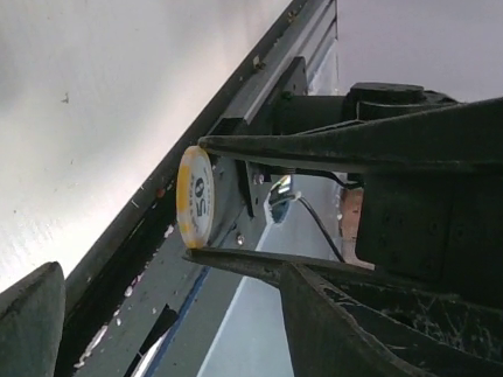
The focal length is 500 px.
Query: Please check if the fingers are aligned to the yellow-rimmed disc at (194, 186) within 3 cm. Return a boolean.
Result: true
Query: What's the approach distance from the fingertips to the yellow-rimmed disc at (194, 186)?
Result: The yellow-rimmed disc at (194, 186): 2 in.
